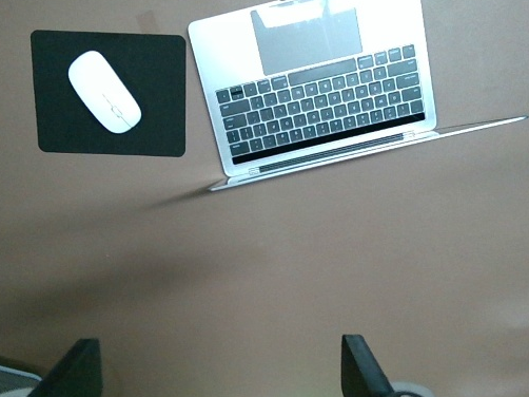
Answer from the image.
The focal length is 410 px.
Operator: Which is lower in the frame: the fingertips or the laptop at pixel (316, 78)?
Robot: the fingertips
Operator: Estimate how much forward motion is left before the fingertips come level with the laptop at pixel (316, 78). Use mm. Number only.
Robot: 400
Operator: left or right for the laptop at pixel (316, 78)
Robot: right
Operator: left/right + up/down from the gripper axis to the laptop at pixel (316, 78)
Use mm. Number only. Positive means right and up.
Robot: [100, 179]
